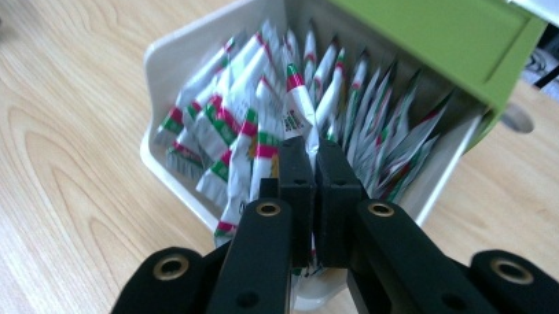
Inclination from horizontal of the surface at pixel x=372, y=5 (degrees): 4
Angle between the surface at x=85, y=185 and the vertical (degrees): 90
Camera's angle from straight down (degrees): 34
